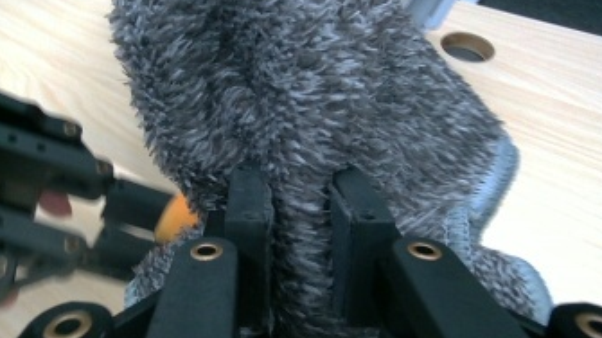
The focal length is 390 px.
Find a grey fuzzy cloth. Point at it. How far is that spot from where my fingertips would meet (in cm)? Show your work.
Where the fingertips would meet: pixel (288, 186), depth ≈ 11.2 cm
Grey fuzzy cloth: pixel (292, 78), depth ≈ 8.8 cm
Ahead = object depth - fingertip depth = 8.8 - 11.2 = -2.4 cm
Right of the fingertips ≈ -0.1 cm
Down from the fingertips ≈ -2.6 cm
Distance = sqrt(ahead^2 + right^2 + down^2) = sqrt((-2.4)^2 + (-0.1)^2 + (-2.6)^2) = 3.5 cm
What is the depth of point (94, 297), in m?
0.235
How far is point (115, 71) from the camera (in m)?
0.370
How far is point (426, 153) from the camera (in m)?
0.106
